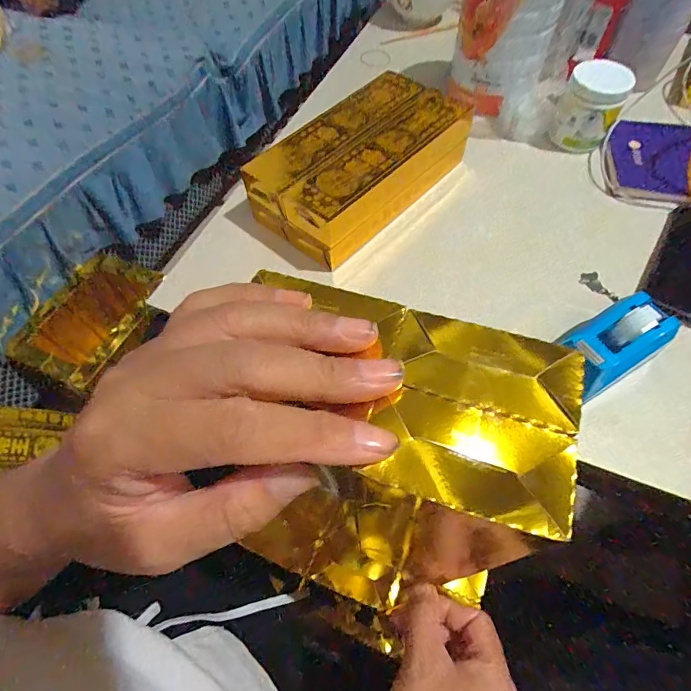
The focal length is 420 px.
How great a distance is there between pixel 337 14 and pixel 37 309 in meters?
1.519

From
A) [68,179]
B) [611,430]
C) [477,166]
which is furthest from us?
[68,179]

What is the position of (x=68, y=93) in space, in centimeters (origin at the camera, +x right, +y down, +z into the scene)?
(-58.1, -52.8, 87.2)

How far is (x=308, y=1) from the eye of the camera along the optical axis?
56.45 inches

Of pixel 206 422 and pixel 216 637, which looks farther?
pixel 216 637

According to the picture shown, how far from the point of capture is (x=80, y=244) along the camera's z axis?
0.880 m

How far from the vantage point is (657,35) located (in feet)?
1.920

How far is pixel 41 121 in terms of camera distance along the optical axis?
81.2cm

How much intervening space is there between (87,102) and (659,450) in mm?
1179

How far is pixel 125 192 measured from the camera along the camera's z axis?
0.905 meters

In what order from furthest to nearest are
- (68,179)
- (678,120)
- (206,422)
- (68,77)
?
(68,77) → (68,179) → (678,120) → (206,422)

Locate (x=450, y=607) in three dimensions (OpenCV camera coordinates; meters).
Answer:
(0.078, 0.195, 0.309)

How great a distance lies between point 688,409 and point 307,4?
5.400ft

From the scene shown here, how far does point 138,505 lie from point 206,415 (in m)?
0.048

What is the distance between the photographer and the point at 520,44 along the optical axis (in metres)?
0.530

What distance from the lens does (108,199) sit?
34.84 inches

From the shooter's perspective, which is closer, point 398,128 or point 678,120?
point 398,128

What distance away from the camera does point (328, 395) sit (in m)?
0.137

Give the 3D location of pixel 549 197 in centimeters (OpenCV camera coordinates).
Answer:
(25.3, -18.3, 51.7)

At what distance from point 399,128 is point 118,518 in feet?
1.636

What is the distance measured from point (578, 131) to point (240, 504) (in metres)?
0.626

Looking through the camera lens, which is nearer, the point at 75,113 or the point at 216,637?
the point at 216,637

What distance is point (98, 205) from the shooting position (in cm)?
87.4
